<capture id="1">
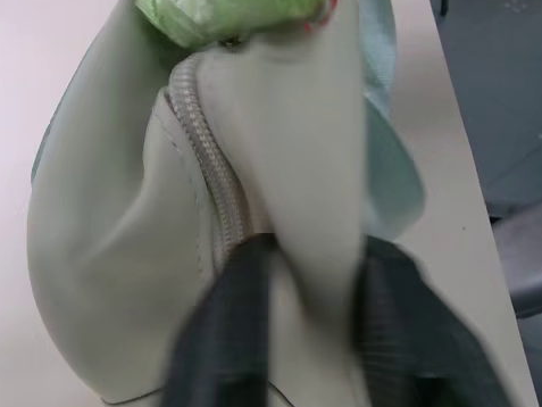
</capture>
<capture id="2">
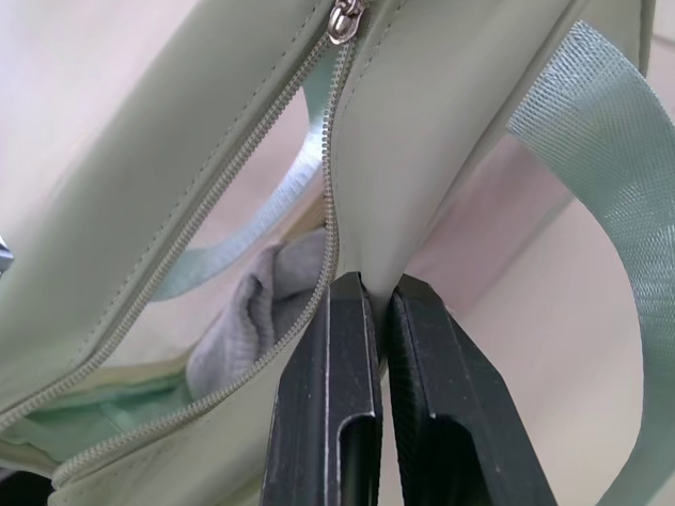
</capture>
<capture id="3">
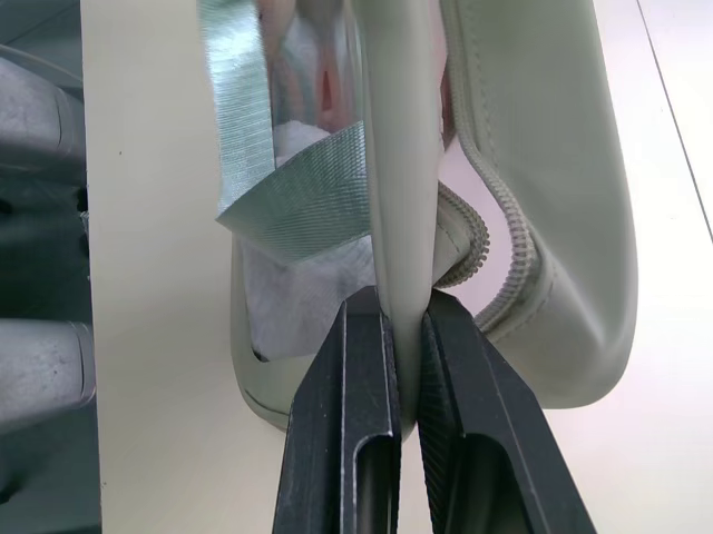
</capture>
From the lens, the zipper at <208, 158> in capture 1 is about 0.09 m away.
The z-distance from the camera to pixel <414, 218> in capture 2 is 0.08 m.
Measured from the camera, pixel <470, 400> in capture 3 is 0.06 m away.
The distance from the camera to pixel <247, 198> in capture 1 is 0.09 m.
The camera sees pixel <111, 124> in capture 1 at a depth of 0.10 m.
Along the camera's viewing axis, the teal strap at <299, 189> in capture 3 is 0.11 m out.
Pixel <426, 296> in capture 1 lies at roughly 0.07 m from the camera.
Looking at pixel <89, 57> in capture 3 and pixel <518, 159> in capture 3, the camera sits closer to pixel <518, 159> in capture 3.
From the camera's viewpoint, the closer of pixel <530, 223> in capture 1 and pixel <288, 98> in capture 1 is pixel <288, 98> in capture 1.
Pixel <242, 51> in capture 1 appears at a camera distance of 0.09 m.
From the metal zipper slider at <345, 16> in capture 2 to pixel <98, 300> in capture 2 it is 0.09 m.
